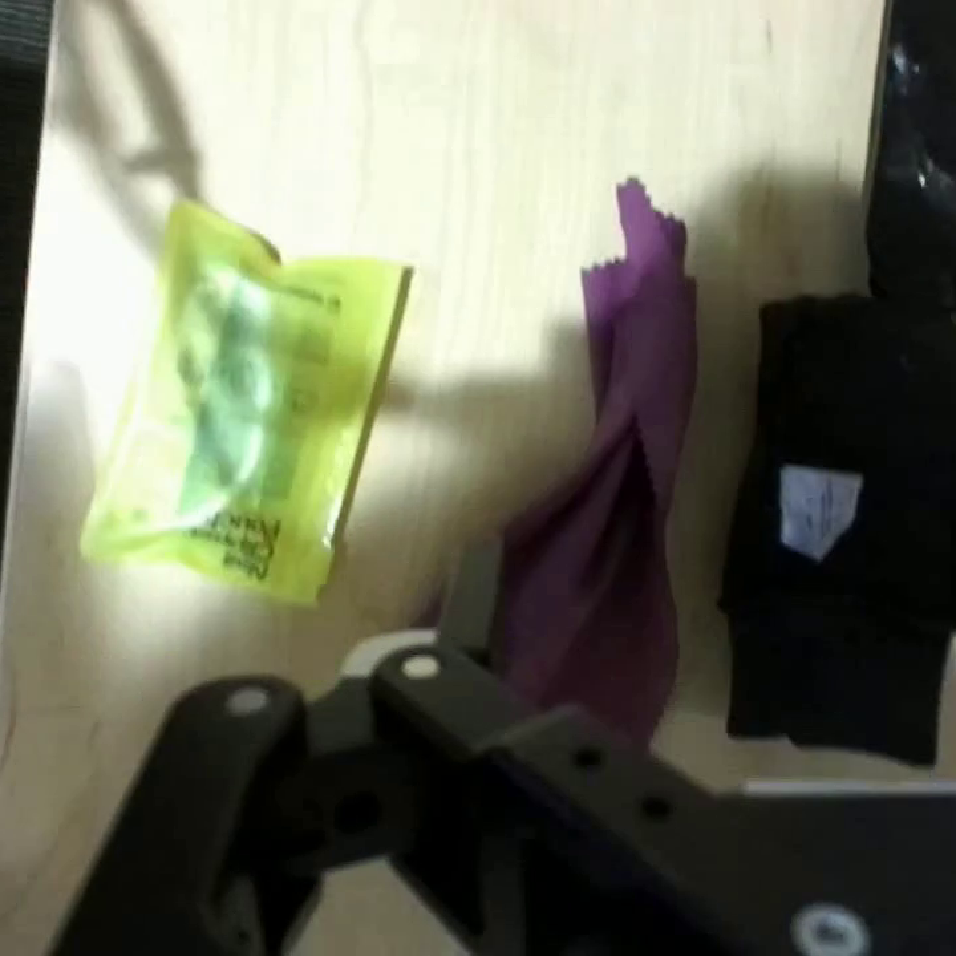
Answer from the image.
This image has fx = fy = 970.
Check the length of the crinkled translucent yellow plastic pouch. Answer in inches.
3.6 in
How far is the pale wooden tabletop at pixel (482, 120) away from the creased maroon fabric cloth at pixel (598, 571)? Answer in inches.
5.4 in
